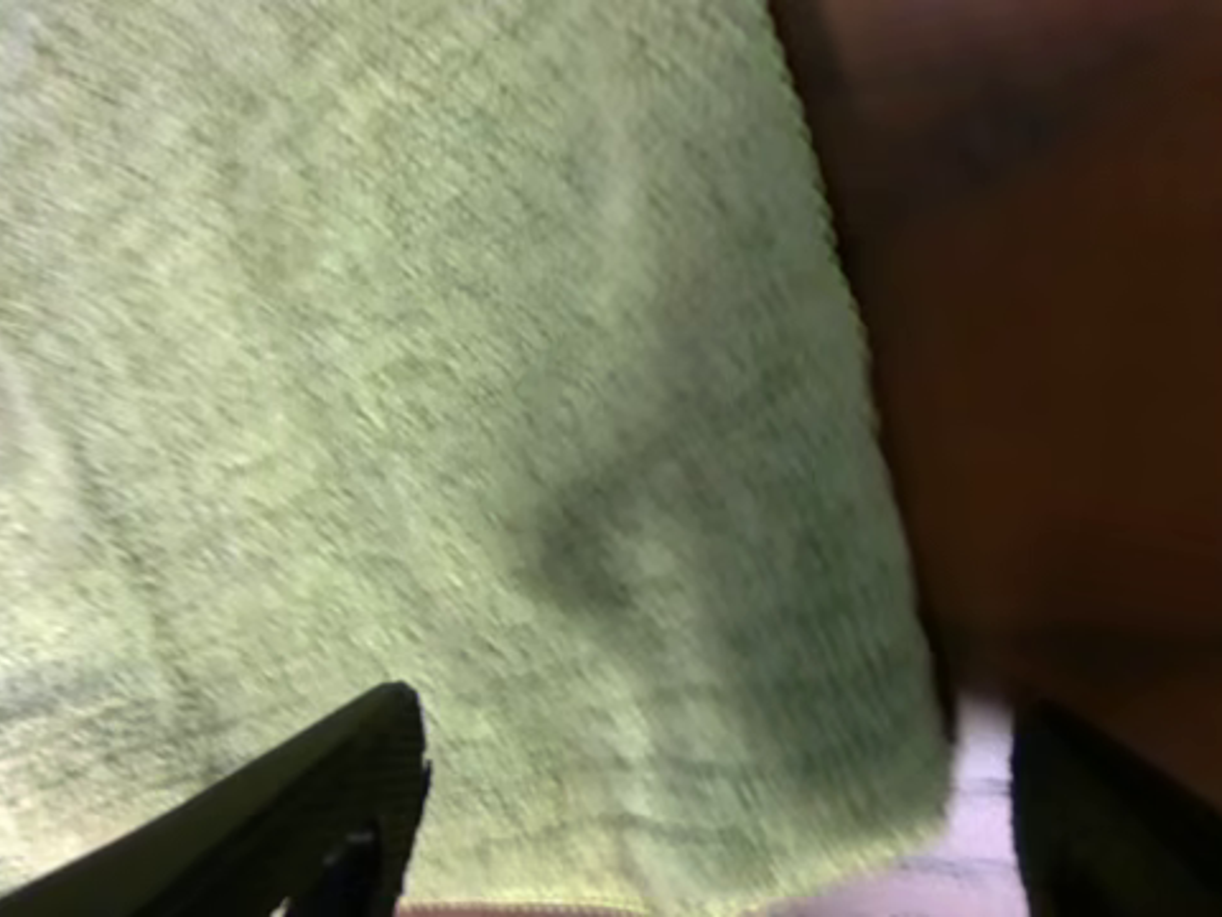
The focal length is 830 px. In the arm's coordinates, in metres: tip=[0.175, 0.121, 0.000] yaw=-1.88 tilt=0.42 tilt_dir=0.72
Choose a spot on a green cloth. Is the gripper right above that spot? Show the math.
Green cloth: pixel (388, 360)
Going straight down, the gripper lands at: (748, 712)
Error right in the picture ≈ -0.054 m
Error up in the picture ≈ 0.043 m
Picture right, in the arm's axes = (cos(yaw), sin(yaw)) = (cos(-1.88), sin(-1.88)) = (-0.304, -0.953)
Picture up, in the arm's axes = (-sin(yaw), cos(yaw)) = (0.953, -0.304)
Move = error right * picture right + error up * picture up = -0.054 * (-0.304, -0.953) + 0.043 * (0.953, -0.304) = (0.057, 0.038) m
Target = tip + move = (0.175, 0.121) + (0.057, 0.038) = (0.232, 0.159) m
Length of the move = sqrt(0.057^2 + 0.038^2) = 0.069 m
Lined up (within 0.02 m)? 0.069 >= 0.02, so no
